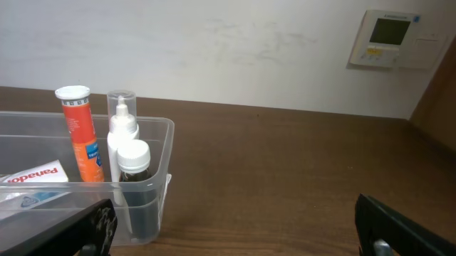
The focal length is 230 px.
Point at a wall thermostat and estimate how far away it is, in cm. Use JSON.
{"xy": [388, 31], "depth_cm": 53.2}
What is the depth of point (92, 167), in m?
0.296
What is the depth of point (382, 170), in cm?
42.4
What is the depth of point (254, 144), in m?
0.458
